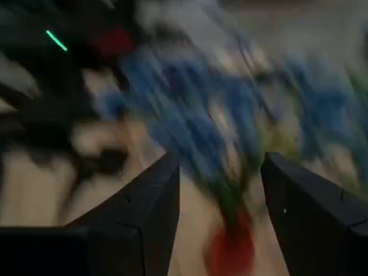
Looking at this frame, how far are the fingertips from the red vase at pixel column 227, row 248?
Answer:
approximately 13.9in
